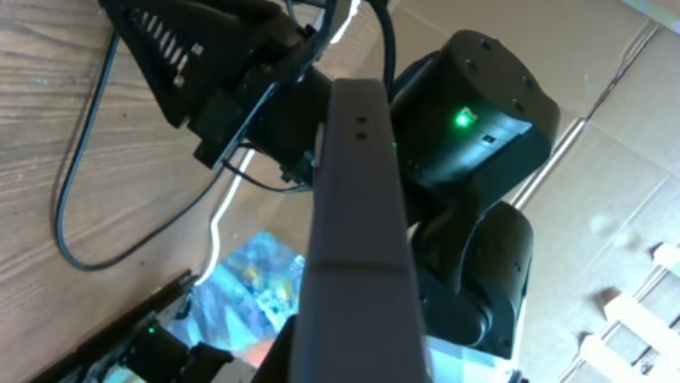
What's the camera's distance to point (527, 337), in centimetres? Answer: 107.1
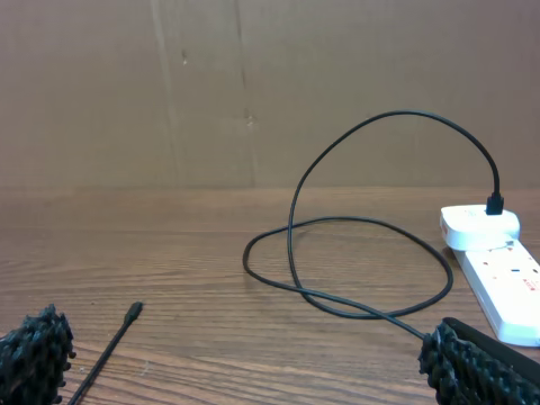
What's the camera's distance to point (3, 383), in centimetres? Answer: 6.7
